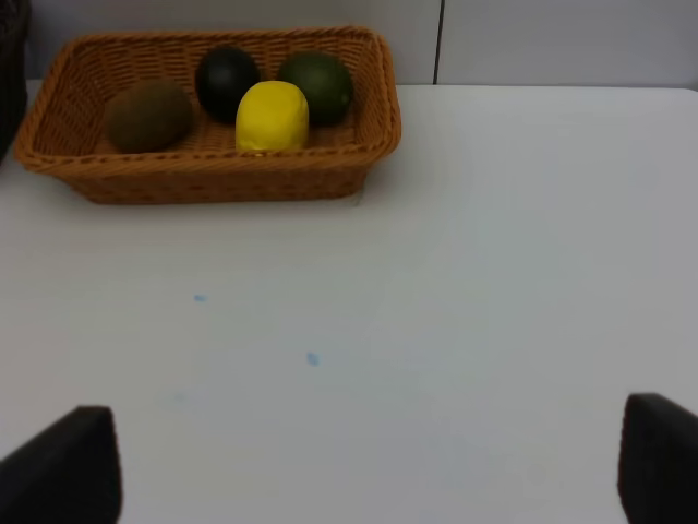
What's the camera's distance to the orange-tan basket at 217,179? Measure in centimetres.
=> 50.5 cm.
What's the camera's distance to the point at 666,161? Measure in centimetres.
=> 58.0 cm.
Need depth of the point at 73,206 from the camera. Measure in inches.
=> 21.4 in.
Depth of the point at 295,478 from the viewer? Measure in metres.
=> 0.381 m.
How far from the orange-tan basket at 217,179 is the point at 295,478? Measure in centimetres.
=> 23.7 cm.
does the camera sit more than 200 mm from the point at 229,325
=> Yes.
